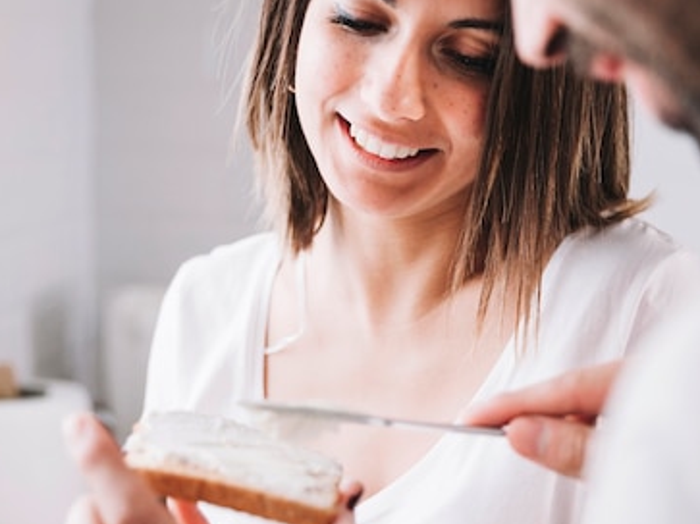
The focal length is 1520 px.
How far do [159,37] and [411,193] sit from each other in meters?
1.49

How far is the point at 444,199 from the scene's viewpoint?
142cm

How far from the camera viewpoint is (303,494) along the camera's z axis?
3.16 ft

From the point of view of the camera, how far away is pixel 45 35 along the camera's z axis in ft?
8.54

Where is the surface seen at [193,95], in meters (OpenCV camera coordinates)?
(-0.28, -0.30, 2.73)

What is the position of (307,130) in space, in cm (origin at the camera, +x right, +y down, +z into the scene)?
(-4, -12, 137)

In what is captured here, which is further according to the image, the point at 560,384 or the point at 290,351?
the point at 290,351

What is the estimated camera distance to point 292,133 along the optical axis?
1.52 metres

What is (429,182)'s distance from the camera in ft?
4.36

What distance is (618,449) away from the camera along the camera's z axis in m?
0.49

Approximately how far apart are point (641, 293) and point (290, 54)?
402 mm

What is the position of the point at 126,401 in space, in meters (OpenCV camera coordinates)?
(-0.37, 0.23, 2.54)

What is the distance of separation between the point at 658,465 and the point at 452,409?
3.09ft

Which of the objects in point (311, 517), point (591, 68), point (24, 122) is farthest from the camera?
point (24, 122)

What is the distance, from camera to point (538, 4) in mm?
696

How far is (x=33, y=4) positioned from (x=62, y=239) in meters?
0.42

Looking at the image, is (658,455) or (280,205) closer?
(658,455)

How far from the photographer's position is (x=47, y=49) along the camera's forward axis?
2.61 m

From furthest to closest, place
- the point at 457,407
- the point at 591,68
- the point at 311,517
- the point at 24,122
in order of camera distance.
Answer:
the point at 24,122 → the point at 457,407 → the point at 311,517 → the point at 591,68

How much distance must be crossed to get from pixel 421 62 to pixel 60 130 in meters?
1.52

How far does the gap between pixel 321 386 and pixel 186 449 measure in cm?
45

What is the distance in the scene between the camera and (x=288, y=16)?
1436 mm

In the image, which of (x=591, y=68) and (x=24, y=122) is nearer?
(x=591, y=68)
